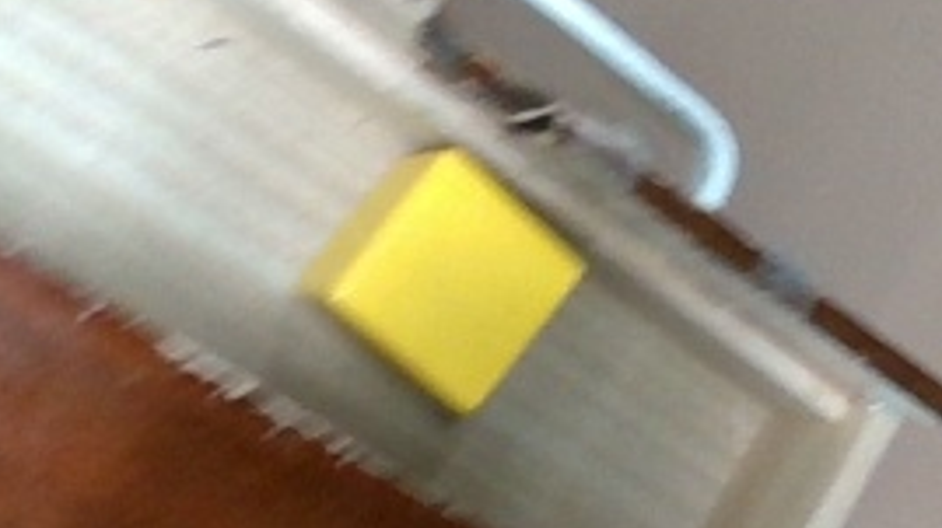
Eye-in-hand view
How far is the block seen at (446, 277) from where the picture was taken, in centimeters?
36.0 cm
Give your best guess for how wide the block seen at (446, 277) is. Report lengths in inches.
2.2 in
